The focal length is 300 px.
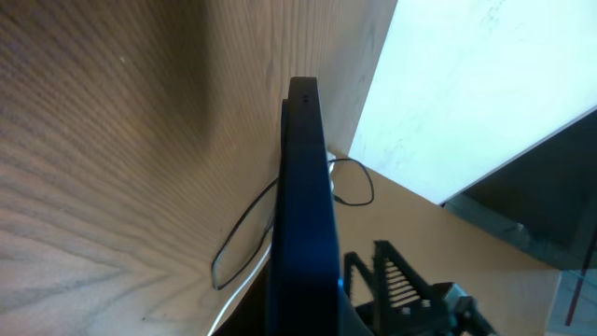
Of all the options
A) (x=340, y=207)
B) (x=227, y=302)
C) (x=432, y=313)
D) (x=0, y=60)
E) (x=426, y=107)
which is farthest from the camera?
(x=340, y=207)

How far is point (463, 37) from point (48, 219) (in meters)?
0.59

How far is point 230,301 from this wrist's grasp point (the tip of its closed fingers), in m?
0.60

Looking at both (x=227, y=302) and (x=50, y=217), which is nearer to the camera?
(x=50, y=217)

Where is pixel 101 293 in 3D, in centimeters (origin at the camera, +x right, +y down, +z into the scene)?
(-14.2, 8.9, 21.3)

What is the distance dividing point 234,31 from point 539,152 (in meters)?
0.74

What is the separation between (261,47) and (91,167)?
0.14 m

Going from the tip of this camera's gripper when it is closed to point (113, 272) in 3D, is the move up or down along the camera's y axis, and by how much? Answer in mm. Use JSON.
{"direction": "down", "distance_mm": 39}

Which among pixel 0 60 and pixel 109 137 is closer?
pixel 0 60

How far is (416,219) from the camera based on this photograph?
1.00m

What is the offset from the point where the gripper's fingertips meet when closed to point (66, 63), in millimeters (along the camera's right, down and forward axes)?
(-87, -73, 17)

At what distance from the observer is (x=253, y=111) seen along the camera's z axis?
0.27 m

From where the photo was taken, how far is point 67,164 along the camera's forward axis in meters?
0.14

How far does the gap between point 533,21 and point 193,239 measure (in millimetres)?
535

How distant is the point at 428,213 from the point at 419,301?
0.82 m

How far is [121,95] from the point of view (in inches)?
5.54

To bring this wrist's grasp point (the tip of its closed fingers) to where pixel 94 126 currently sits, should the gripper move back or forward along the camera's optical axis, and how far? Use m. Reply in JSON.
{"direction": "forward", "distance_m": 0.041}

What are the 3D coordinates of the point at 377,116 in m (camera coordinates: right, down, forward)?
(0.212, -0.145, 0.843)

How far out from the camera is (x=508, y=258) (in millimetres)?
934

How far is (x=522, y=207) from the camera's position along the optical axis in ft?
3.12

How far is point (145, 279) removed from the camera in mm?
259

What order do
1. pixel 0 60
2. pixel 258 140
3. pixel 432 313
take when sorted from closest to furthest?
pixel 0 60 < pixel 432 313 < pixel 258 140

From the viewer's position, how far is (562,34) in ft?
1.38

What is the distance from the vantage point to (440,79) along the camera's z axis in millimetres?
607

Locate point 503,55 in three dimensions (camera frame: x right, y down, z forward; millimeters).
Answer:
(331, -185, 491)

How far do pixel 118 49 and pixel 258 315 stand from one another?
12.4cm

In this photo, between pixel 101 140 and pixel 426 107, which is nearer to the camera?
pixel 101 140
